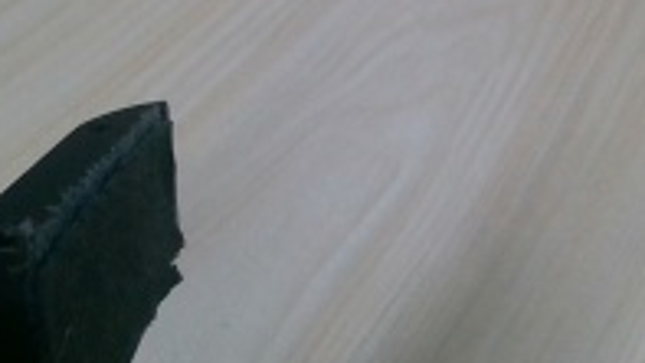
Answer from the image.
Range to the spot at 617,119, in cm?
~20.0 centimeters
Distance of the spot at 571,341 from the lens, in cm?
~17.2 centimeters
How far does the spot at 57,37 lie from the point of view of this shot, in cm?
~22.7 centimeters
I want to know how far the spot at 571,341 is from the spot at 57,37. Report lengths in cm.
~17.5 centimeters
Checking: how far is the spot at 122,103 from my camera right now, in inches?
~8.4 inches
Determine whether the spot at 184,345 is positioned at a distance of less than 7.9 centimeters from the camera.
no
